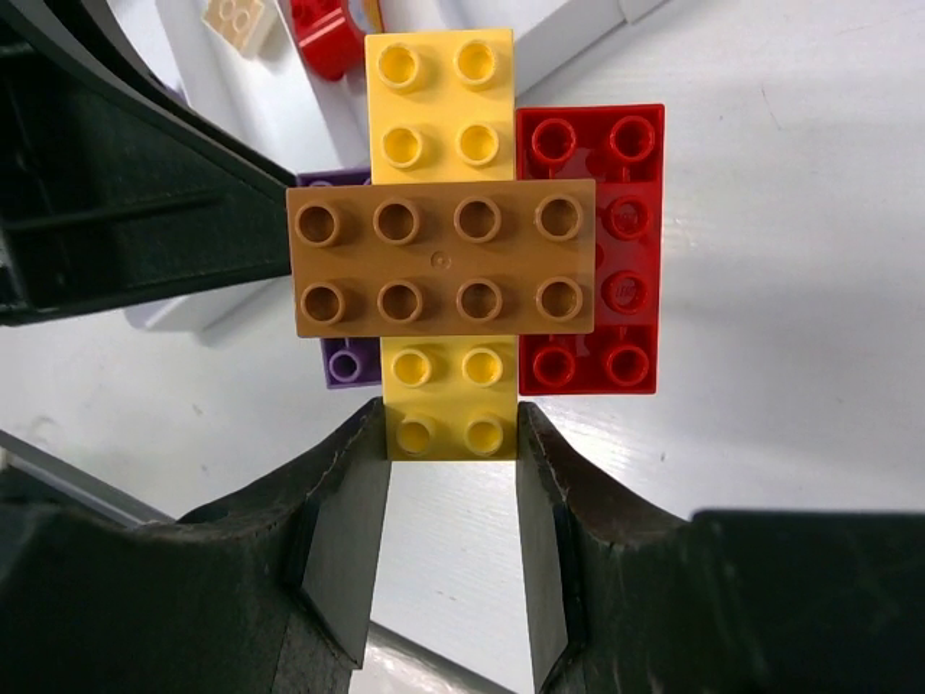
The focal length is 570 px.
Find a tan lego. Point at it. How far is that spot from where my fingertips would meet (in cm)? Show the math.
Where the fingertips would meet: at (453, 414), depth ≈ 14.9 cm
Tan lego: at (480, 256), depth ≈ 11.3 cm
Forward = object depth − fingertip depth = 11.3 − 14.9 = -3.6 cm
Right of the fingertips ≈ 0.7 cm
Down from the fingertips ≈ -3.6 cm
Distance = √(forward² + right² + down²) = √((-3.6)² + 0.7² + (-3.6)²) = 5.1 cm
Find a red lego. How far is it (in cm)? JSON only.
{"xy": [612, 145], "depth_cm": 12.0}
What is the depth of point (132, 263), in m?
0.148
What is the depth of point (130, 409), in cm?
43.0
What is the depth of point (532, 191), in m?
0.111
